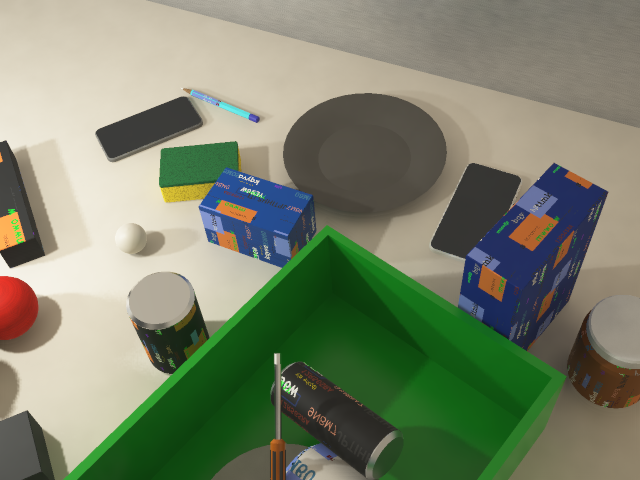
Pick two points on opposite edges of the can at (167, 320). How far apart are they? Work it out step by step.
Physical size ≈ 7.0 cm
Endpoints: (138, 334), (198, 306)
Apparent size = sqrt((198 - 138)^2 + (334 - 306)^2) = 66 px
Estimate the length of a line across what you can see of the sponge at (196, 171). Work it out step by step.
Physical size ≈ 10.8 cm
Endpoints: (159, 175), (240, 168)
Apparent size = sqrt((240 - 159)^2 + (175 - 168)^2) = 81 px
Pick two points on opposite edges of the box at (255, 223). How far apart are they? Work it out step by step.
Physical size ≈ 9.8 cm
Endpoints: (245, 254), (269, 181)
Apparent size = sqrt((269 - 245)^2 + (254 - 181)^2) = 77 px
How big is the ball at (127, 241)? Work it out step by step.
Physical size ≈ 3.8 cm
Endpoints: (120, 249), (141, 228)
Apparent size = sqrt((141 - 120)^2 + (249 - 228)^2) = 30 px
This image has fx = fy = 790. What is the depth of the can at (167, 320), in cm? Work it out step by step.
Depth = focal length * physical size / apparent size = 790 * 7.0 / 66 = 83.8 cm
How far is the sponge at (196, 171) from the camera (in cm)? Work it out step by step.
Depth = focal length * physical size / apparent size = 790 * 10.8 / 81 = 105.3 cm
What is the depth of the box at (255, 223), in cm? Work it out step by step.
Depth = focal length * physical size / apparent size = 790 * 9.8 / 77 = 100.5 cm
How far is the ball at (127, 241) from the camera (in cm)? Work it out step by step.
Depth = focal length * physical size / apparent size = 790 * 3.8 / 30 = 100.1 cm
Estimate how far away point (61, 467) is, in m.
0.85
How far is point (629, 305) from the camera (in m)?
0.82
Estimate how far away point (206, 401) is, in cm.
84.4
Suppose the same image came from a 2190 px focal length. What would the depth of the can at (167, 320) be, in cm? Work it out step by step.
Depth = focal length * physical size / apparent size = 2190 * 7.0 / 66 = 232.3 cm
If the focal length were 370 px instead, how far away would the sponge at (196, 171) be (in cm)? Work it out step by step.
Depth = focal length * physical size / apparent size = 370 * 10.8 / 81 = 49.3 cm
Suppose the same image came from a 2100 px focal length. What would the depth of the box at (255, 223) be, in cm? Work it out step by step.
Depth = focal length * physical size / apparent size = 2100 * 9.8 / 77 = 267.3 cm
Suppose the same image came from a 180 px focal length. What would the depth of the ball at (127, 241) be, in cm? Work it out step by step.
Depth = focal length * physical size / apparent size = 180 * 3.8 / 30 = 22.8 cm
